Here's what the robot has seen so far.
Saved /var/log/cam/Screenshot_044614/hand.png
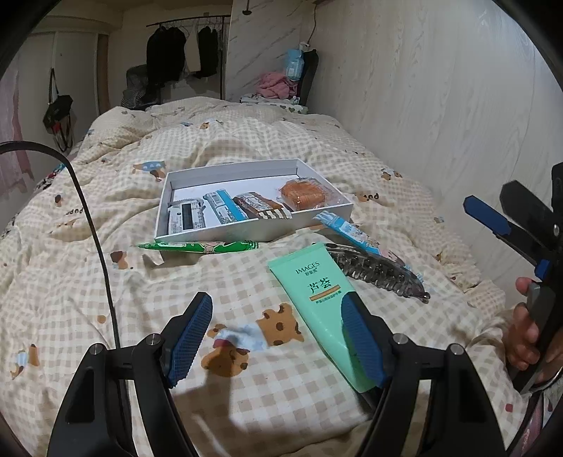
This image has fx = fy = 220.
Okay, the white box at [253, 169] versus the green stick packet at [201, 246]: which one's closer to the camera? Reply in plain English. The green stick packet is closer.
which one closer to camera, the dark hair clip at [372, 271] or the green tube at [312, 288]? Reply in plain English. Going with the green tube.
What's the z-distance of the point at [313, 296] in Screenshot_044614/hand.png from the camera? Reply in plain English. I'd say 14.9 centimeters.
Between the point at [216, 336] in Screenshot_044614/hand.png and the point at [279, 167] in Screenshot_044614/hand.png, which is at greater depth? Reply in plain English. The point at [279, 167] in Screenshot_044614/hand.png lies farther out.
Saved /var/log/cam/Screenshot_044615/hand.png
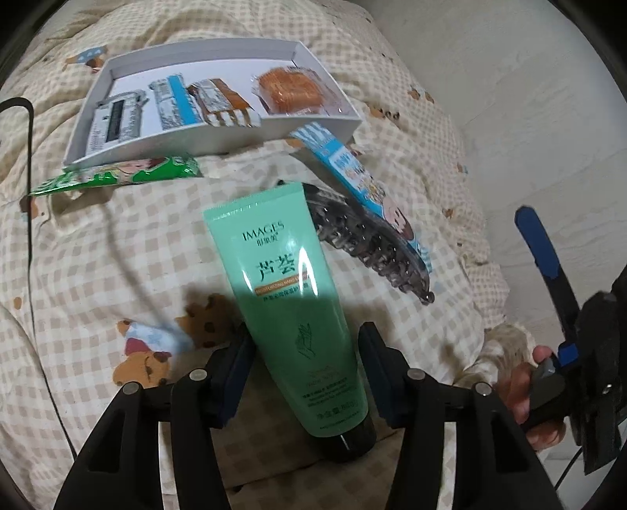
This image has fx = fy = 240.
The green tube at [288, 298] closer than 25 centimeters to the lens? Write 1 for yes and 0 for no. 1
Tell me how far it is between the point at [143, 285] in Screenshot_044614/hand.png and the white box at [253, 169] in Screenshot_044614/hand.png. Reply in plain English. 30.1 centimeters or so.
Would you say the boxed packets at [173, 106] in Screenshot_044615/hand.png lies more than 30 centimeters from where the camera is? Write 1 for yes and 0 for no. 0
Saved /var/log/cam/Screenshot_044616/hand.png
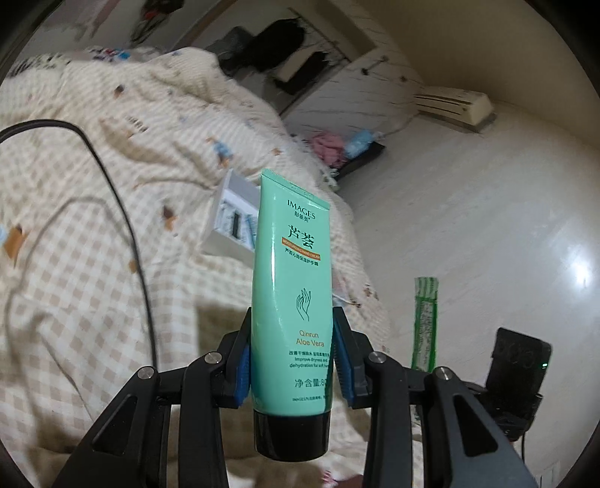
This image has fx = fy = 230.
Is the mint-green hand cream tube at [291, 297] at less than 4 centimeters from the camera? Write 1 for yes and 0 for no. 0
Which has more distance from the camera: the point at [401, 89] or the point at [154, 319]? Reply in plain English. The point at [401, 89] lies farther out.
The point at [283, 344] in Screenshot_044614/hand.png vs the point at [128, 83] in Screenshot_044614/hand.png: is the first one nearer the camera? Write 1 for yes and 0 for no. 1
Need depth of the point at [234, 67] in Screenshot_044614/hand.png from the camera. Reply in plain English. Close to 152.0 centimeters.
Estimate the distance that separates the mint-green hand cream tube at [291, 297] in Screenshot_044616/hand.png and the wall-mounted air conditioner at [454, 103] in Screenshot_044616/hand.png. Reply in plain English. About 161.1 centimeters.
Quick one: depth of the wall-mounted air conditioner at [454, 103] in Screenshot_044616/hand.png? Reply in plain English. The camera is 92.4 centimeters from the wall-mounted air conditioner at [454, 103] in Screenshot_044616/hand.png.
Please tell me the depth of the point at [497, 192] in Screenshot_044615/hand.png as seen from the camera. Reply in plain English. 42.7 centimeters or so.
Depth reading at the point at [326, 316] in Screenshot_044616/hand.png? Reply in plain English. Maybe 9.9 centimeters.
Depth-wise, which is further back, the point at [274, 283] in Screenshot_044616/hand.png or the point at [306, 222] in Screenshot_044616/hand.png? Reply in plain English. The more distant is the point at [306, 222] in Screenshot_044616/hand.png.
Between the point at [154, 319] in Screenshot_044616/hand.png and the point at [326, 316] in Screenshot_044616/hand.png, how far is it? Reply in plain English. It comes to 12.2 centimeters.
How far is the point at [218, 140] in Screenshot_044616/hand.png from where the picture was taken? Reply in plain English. The depth is 37.5 centimeters.
